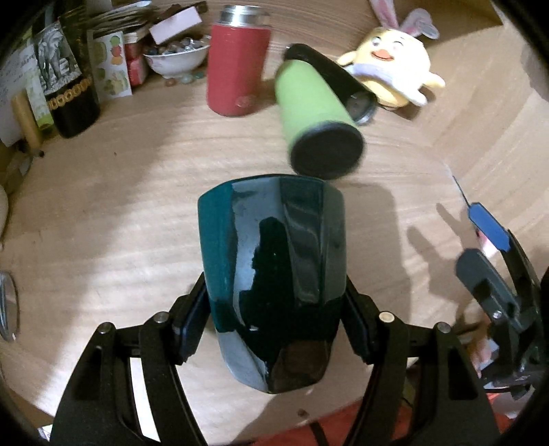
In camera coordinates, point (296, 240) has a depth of 0.07 m.
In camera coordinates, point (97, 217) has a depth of 0.12 m.
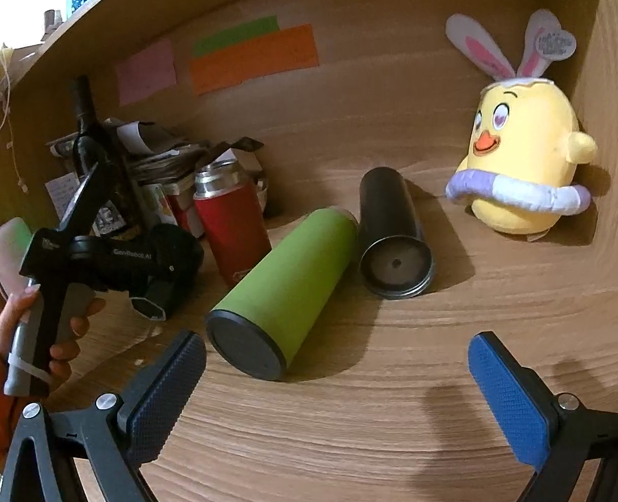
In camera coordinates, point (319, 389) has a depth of 0.20 m.
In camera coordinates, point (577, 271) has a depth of 0.22 m.
